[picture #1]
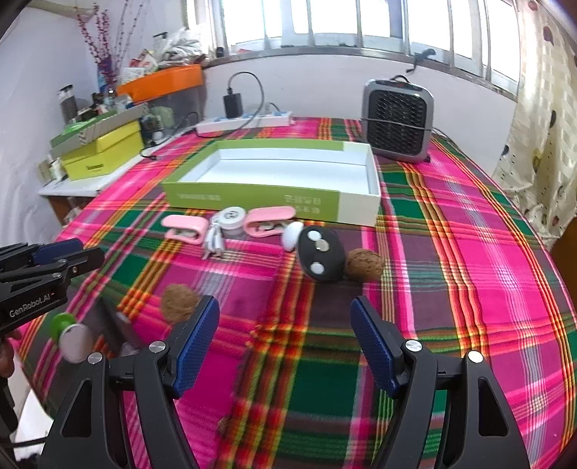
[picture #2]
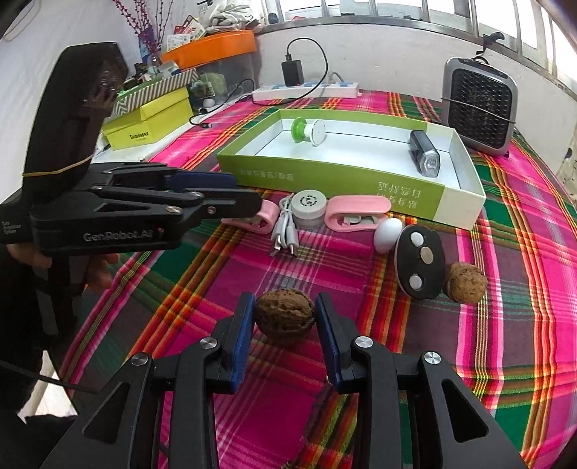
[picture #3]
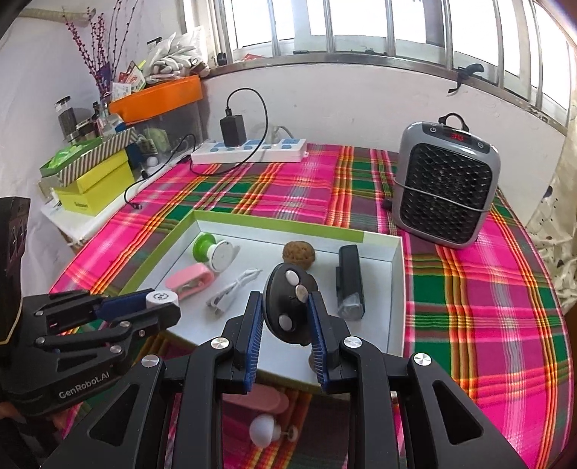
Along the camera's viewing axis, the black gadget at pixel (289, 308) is 117 mm out.
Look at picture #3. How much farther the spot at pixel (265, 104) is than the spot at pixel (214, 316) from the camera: 339 mm.
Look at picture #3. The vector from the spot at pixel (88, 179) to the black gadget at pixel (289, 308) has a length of 488 mm.
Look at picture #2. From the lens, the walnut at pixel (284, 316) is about 101 mm away.
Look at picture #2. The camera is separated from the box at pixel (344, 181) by 171 mm.
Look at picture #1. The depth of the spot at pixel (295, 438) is 87 mm.
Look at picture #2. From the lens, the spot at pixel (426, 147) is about 191 mm away.
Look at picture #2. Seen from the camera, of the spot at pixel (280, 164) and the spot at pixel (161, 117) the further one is the spot at pixel (161, 117).
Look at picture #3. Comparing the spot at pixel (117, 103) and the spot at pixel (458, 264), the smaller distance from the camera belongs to the spot at pixel (458, 264).
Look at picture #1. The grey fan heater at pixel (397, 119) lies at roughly 295 mm from the camera.
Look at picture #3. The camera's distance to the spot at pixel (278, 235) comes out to 247 mm.
